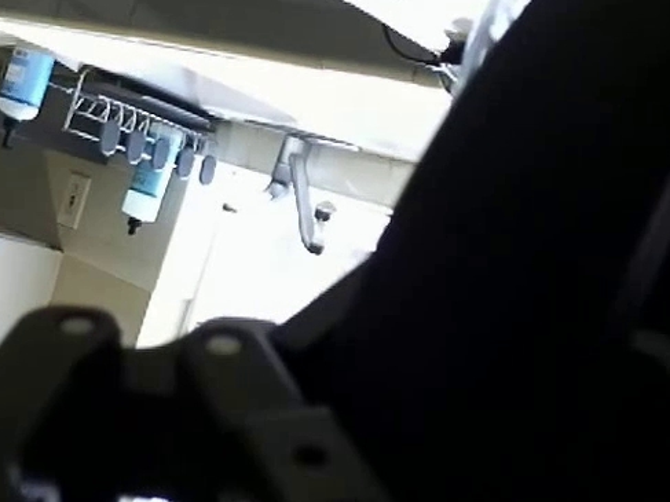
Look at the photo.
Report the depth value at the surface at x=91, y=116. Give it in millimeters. 1987 millimeters
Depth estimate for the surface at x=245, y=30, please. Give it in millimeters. 1238 millimeters
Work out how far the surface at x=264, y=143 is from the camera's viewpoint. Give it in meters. 2.102 meters
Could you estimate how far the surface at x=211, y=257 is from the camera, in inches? 91.0 inches
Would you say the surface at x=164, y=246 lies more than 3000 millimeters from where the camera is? no
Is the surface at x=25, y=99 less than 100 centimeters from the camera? no
